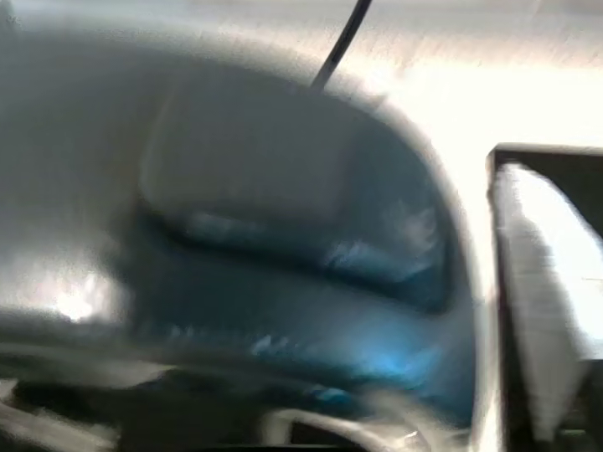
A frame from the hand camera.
- depth reading for the spot at pixel (494, 148): 33 cm
- the spot at pixel (421, 94) observed depth: 36 cm
- closer to camera (the spot at pixel (149, 18) vs the spot at pixel (578, 169)): the spot at pixel (578, 169)
- the spot at pixel (600, 87) z-depth: 34 cm
- range to the spot at pixel (435, 104): 36 cm
